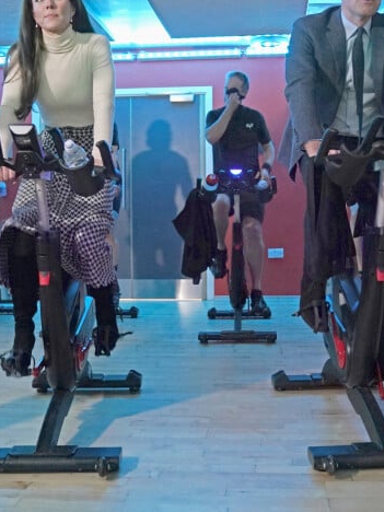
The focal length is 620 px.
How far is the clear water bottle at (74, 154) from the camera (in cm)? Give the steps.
Endpoints: (71, 139), (71, 169)
Real span ≈ 8.8 cm
Apparent span = 169 - 139 = 30 px
Distance = focal length * real span / apparent span = 620 * 8.8 / 30 = 181.9 cm
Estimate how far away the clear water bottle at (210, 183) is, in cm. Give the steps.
Endpoints: (210, 173), (210, 192)
Real span ≈ 12.9 cm
Apparent span = 192 - 173 = 19 px
Distance = focal length * real span / apparent span = 620 * 12.9 / 19 = 420.9 cm
